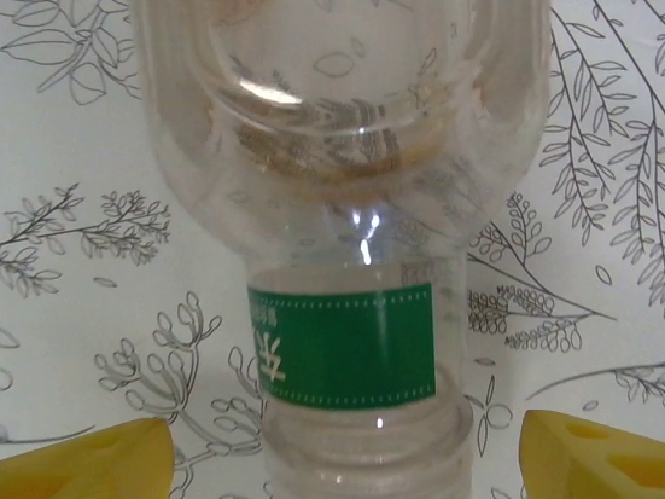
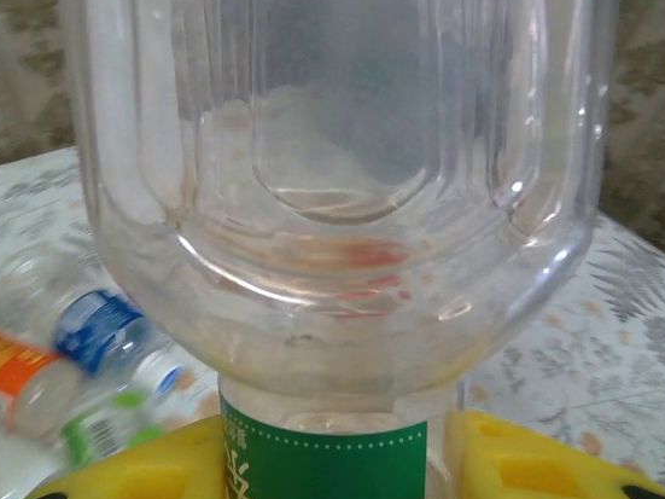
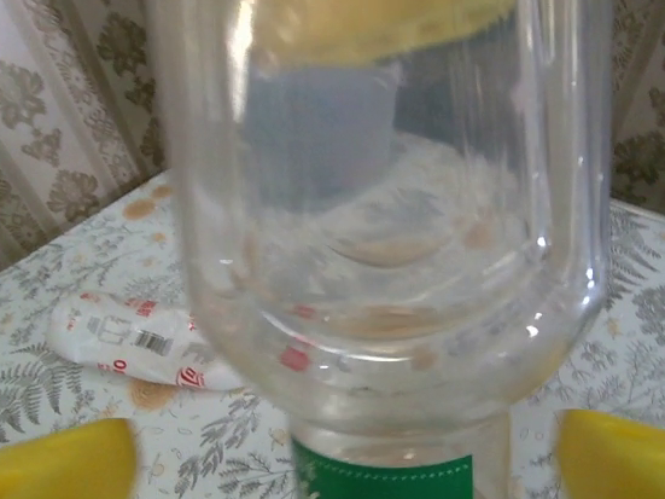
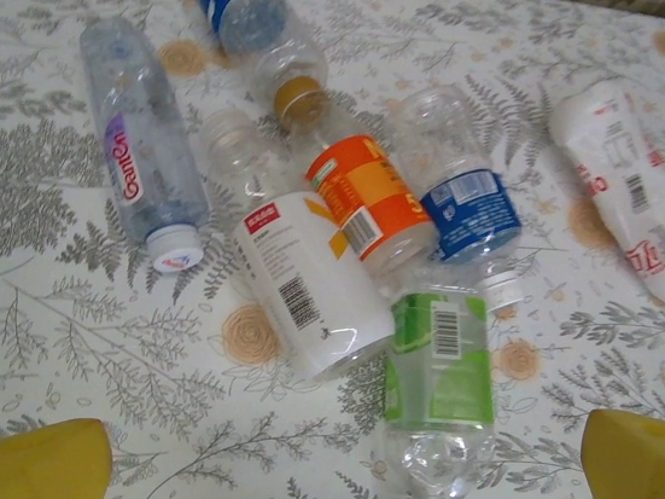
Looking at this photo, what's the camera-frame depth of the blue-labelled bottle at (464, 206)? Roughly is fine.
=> 0.31 m.
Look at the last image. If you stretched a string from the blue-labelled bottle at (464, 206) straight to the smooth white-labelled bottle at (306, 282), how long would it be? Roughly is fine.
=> 0.12 m.
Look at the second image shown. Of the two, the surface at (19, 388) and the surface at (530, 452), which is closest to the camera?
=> The surface at (530, 452).
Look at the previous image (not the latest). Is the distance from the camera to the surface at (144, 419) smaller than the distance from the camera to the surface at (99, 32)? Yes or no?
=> Yes.
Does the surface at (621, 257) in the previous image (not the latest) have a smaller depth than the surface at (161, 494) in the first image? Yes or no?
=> No.
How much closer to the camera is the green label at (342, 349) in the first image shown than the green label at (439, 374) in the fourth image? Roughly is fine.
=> 0.19 m.
